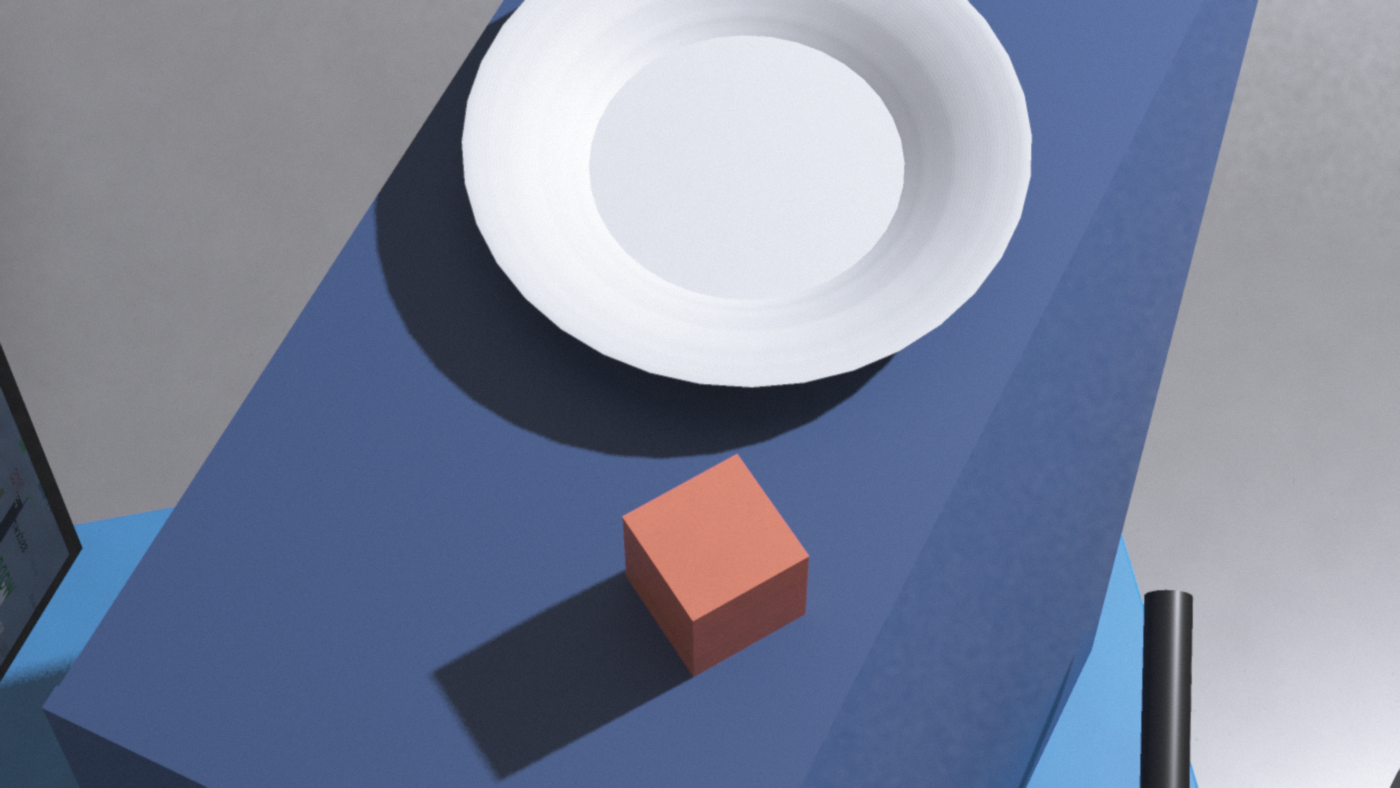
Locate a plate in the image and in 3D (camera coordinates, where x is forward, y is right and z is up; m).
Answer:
[747,176], at (0.872, 0.013, 0.061)

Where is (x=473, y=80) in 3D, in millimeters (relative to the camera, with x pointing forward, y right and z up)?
(893, -65, 90)

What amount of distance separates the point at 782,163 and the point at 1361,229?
1.91 meters

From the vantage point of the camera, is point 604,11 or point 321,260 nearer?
point 604,11

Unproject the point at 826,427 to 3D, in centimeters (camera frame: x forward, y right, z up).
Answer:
(83.7, 3.4, -0.9)

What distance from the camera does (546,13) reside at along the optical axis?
88.6 cm

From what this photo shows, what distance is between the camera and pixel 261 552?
82.0cm

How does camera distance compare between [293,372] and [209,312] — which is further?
[209,312]

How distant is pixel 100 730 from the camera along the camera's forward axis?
2.606 feet

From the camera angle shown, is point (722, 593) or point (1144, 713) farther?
point (1144, 713)

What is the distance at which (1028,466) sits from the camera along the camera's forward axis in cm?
96.5

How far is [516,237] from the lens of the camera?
84.9 cm

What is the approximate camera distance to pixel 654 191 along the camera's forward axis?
87.0cm

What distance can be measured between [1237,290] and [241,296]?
859 millimetres

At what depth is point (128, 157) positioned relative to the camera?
2.74m

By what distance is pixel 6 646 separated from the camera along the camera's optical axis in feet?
4.40

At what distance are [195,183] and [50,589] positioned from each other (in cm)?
139.6

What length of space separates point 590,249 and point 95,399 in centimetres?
183.0
